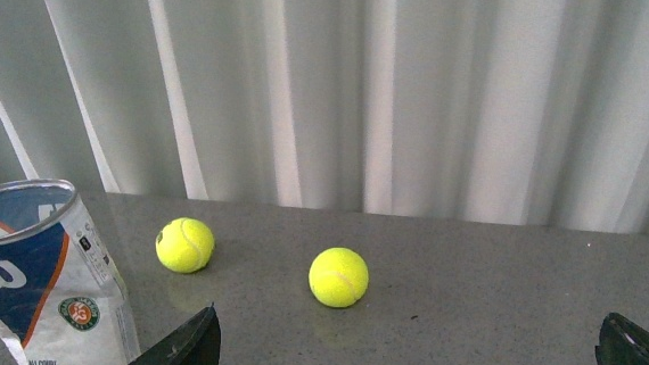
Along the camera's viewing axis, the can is 0.281 m out.
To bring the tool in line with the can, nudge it left.
